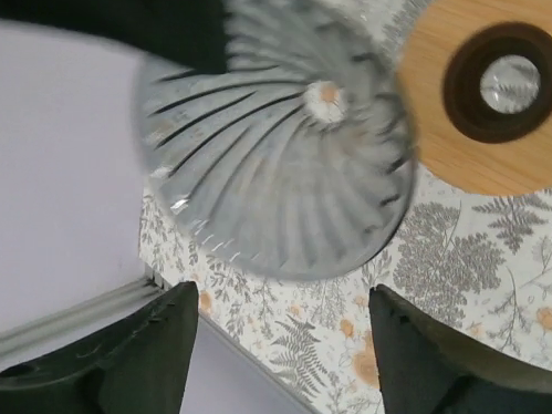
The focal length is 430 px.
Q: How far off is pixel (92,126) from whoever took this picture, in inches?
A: The camera is 24.9 inches from pixel (92,126).
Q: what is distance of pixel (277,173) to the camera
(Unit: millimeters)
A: Estimated at 200 millimeters.
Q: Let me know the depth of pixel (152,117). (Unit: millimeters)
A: I'd say 173 millimeters.
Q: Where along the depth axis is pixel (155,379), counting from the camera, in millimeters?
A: Roughly 100 millimeters.
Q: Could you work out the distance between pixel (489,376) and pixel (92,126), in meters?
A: Straight line: 0.657 meters.
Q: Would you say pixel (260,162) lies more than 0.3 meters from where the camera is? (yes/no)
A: no
